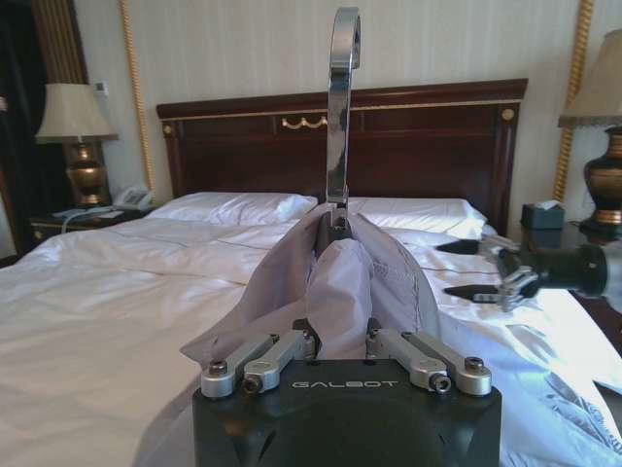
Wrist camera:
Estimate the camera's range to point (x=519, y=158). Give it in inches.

69.1in

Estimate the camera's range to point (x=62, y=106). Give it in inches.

85.8in

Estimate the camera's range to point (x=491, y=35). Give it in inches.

65.7in

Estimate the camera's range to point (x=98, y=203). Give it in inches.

95.8in

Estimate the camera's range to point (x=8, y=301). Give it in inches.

42.2in

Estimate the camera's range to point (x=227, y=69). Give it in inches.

83.7in

